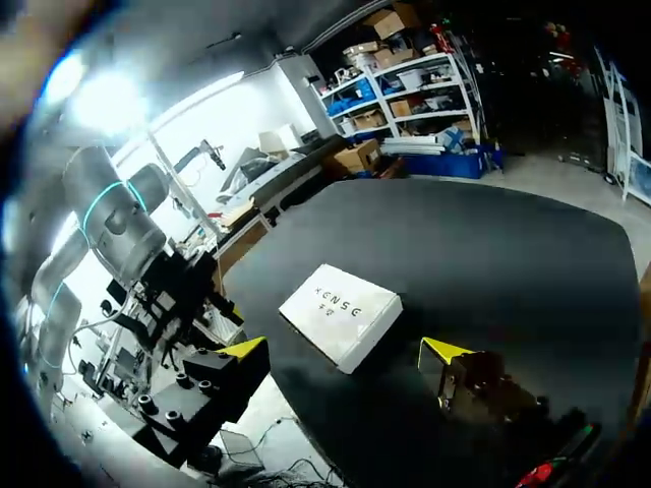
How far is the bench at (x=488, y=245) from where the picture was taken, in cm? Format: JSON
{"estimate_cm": 35.9}

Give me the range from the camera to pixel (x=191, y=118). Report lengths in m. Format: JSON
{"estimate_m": 2.093}

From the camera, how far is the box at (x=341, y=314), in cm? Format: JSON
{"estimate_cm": 35.4}

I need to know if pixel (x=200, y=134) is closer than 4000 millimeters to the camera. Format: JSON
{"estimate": true}

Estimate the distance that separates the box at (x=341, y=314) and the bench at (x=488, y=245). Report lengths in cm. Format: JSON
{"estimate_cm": 32.3}

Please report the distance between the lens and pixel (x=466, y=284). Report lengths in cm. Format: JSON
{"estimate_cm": 32.9}

